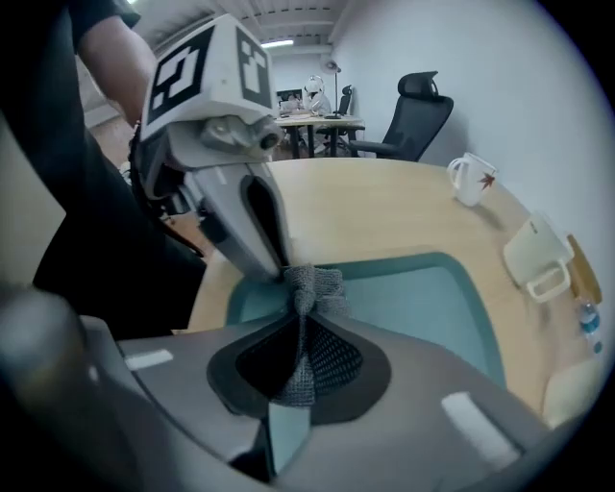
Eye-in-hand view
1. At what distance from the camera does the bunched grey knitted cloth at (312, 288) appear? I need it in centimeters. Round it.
13
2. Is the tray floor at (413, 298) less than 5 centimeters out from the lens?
no
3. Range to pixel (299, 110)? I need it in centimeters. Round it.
159
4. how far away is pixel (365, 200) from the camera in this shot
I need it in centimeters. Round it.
22
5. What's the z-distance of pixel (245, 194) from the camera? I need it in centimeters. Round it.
10
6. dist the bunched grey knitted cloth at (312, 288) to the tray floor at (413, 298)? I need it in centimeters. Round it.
10
